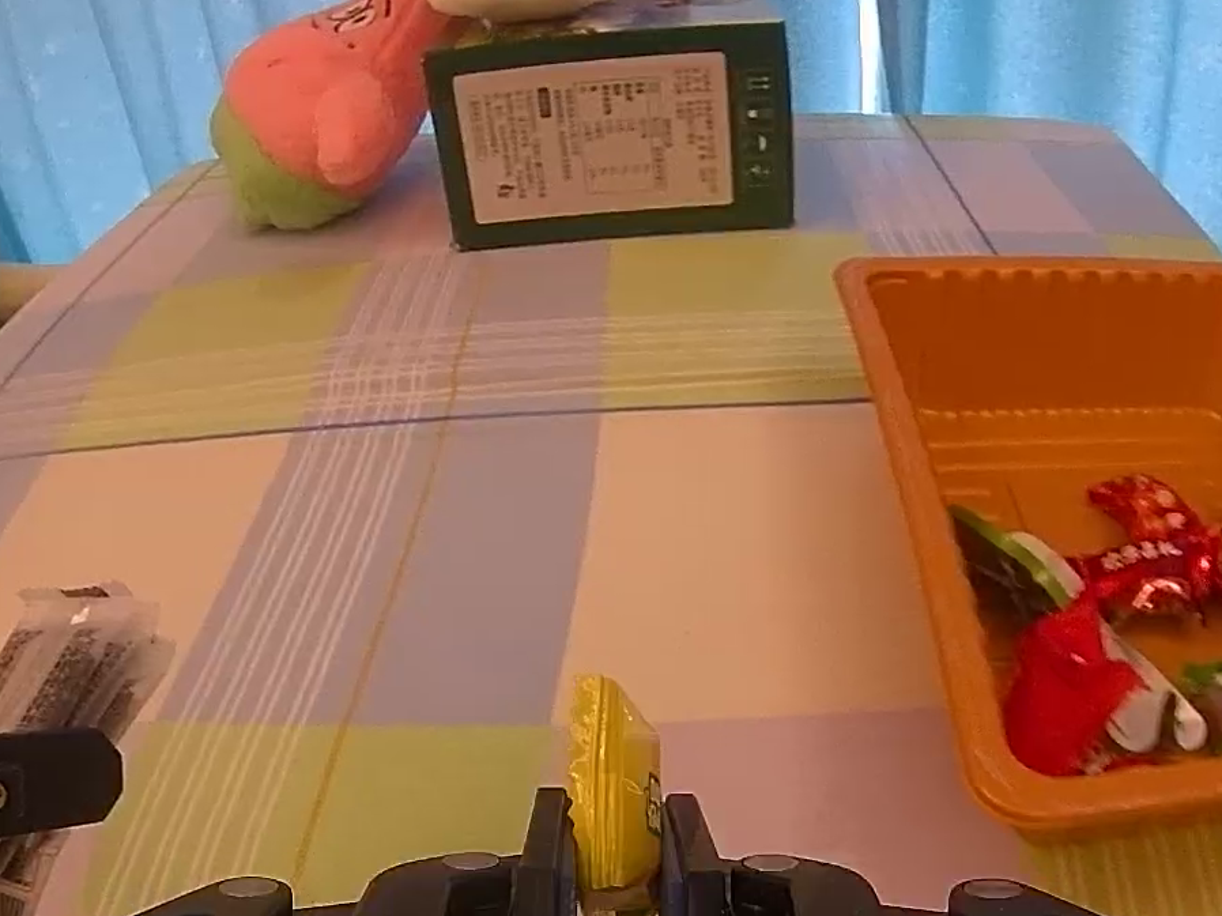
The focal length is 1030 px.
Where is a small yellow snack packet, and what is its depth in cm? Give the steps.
Location: (608, 784)
Edges: (570, 813), (662, 813)
Size in pixels = 662 - 570 = 92 px
Physical size ≈ 1.1 cm
Depth = focal length × physical size / size in pixels = 1030 × 1.1 / 92 = 12.3 cm
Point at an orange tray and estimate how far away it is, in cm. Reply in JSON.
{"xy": [1211, 783], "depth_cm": 21.0}
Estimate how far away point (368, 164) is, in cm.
57.3
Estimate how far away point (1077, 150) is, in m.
0.651
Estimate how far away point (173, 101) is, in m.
1.025
